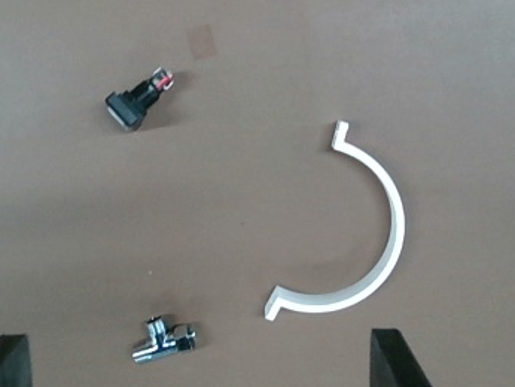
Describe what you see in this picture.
Three separate items, a black part with a red and clear tip, a white semicircular piece and a shiny silver T-shaped fitting, lie on a plain brownish surface, with two dark gripper fingers at the bottom corners.
my fingertips and the small metal fitting at <165, 338>: how far apart? Roughly is fine.
From the fingertips, the distance to the small metal fitting at <165, 338> comes to 16 inches.
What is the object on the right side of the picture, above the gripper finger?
A white curved, C-shaped piece
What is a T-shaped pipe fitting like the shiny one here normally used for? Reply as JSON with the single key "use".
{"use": "joining three pipes or tubes together"}
